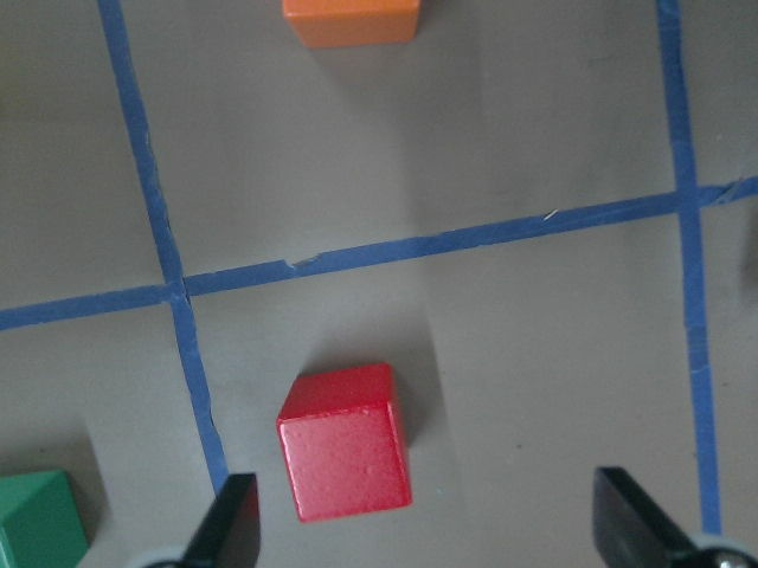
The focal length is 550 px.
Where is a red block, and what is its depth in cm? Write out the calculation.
Pixel: (338, 423)
Edge pixels: (330, 373), (354, 514)
Size in pixels = sqrt((354 - 330)**2 + (514 - 373)**2) = 143 px
True size ~ 6.4 cm
Distance = focal length * true size / size in pixels = 550 * 6.4 / 143 = 24.6 cm
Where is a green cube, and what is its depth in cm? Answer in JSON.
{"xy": [40, 525], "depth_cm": 25.6}
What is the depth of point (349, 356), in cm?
26.9
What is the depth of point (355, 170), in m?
0.252
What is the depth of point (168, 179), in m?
0.253
